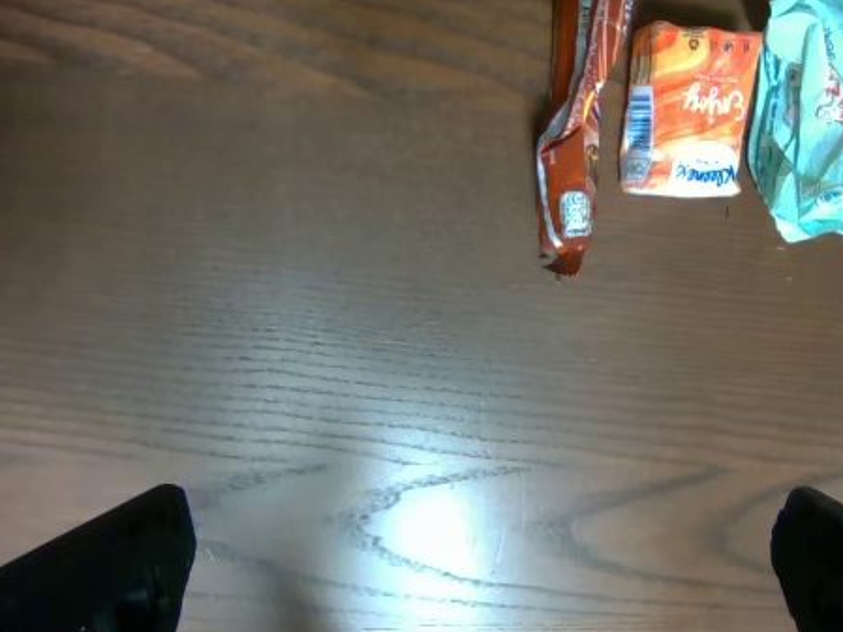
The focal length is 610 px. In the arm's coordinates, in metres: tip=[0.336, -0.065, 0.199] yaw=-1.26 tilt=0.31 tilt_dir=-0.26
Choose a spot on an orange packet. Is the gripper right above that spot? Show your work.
Orange packet: pixel (691, 62)
Spot straight below the gripper: (407, 291)
Offset right in the picture ≈ 0.122 m
Offset up in the picture ≈ 0.104 m
Picture right, in the arm's axes = (cos(yaw), sin(yaw)) = (cos(-1.26), sin(-1.26)) = (0.306, -0.952)
Picture up, in the arm's axes = (-sin(yaw), cos(yaw)) = (0.952, 0.306)
Move = offset right × picture right + offset up × picture up = 0.122 × (0.306, -0.952) + 0.104 × (0.952, 0.306) = (0.136, -0.084) m
Goal = tip + move = (0.336, -0.065) + (0.136, -0.084) = (0.472, -0.149) m
Distance to move = √(0.136² + (-0.084)²) = 0.160 m
Lined up (within 0.02 m)? 0.160 ≥ 0.02, so no
